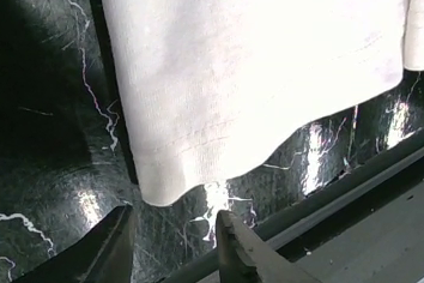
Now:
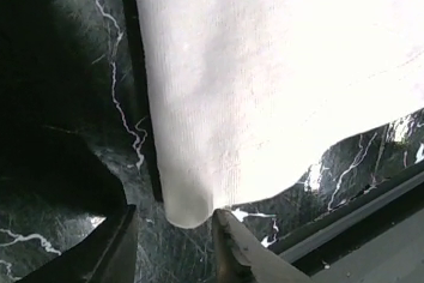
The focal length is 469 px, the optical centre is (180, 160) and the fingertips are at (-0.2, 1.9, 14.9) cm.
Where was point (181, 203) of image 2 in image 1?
[155, 182]
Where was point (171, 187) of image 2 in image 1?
[144, 167]
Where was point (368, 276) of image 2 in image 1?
[351, 264]
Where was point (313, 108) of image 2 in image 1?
[276, 90]
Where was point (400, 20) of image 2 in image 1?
[354, 7]
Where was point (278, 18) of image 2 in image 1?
[232, 3]
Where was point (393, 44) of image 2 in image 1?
[349, 30]
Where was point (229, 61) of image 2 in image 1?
[189, 44]
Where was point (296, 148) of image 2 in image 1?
[262, 127]
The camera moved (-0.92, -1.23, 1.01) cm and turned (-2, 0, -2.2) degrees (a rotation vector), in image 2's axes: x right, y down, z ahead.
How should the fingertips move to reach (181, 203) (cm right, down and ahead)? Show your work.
In image 1: (155, 182)
Lens distortion: small
With the camera's turn undone = (155, 182) rotated by (2, 0, 2.2) degrees = (155, 165)
Disparity in y = 165 - 203 = -38 px
Pixels from centre = 165 - 160 = 5 px
Depth = (focal length * move down - pixels from centre * move ahead) / disparity = (469 * (-1.23) - 5 * 1.01) / (-38) = (-576.87 - 5.05) / (-38) = -581.92 / (-38) = 15.3 cm
Right of the camera = (x - centre x) * depth / focal length = (181 - 180) * 15.3 / 469 = 0.0 cm
Down from the camera = (y - centre y) * depth / focal length = (203 - 160) * 15.3 / 469 = 1.4 cm
Offset = (right, down, depth) - fingertips = (0.0, 1.4, 15.3) - (-0.2, 1.9, 14.9) = (0.2, -0.5, 0.4) cm
Between the fingers? maybe
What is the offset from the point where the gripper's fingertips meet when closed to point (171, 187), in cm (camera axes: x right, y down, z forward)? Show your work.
In image 1: (144, 167)
Lens distortion: small
With the camera's turn undone = (144, 167) rotated by (2, 0, 2.2) degrees = (144, 149)
Disparity in y = 149 - 187 = -38 px
Pixels from centre = 149 - 160 = -11 px
Depth = (focal length * move down - pixels from centre * move ahead) / disparity = (469 * (-1.23) - (-11) * 1.01) / (-38) = (-576.87 - (-11.11)) / (-38) = -565.76 / (-38) = 14.9 cm
Right of the camera = (x - centre x) * depth / focal length = (171 - 180) * 14.9 / 469 = -0.3 cm
Down from the camera = (y - centre y) * depth / focal length = (187 - 160) * 14.9 / 469 = 0.9 cm
Offset = (right, down, depth) - fingertips = (-0.3, 0.9, 14.9) - (-0.2, 1.9, 14.9) = (-0.1, -1.0, 0.0) cm
Between the fingers? maybe
